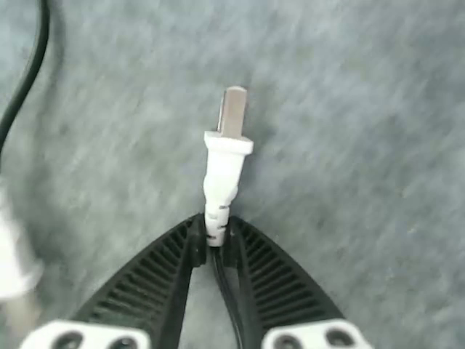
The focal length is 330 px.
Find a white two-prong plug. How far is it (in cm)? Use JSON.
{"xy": [221, 167], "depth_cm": 11.1}
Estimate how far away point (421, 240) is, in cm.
12.6
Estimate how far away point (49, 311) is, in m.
0.127
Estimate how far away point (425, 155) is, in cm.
12.7
